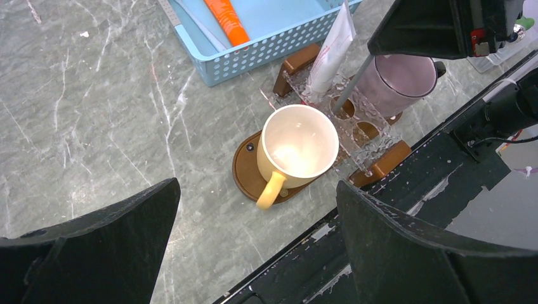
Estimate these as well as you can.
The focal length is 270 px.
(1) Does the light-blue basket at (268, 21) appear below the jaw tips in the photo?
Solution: No.
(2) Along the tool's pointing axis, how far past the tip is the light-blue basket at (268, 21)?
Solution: About 40.3 cm.
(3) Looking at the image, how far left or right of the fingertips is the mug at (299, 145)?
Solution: Right: 4.5 cm.
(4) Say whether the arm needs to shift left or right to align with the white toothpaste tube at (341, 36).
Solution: Right.
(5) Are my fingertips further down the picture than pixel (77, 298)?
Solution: No.
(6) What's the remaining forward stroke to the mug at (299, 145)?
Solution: About 15.2 cm.
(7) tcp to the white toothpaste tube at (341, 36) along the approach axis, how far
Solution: About 18.8 cm.
